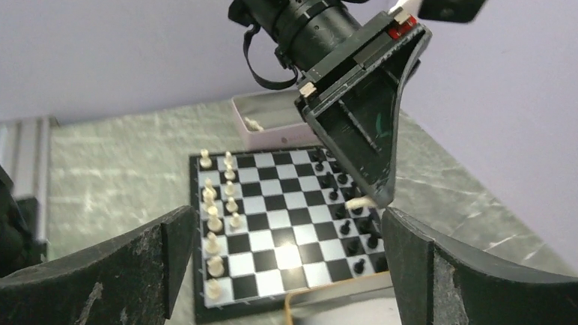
Measure the gap from the fingertips to the board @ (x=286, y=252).
Answer: The separation between the fingertips and the board measures 31.1 centimetres.
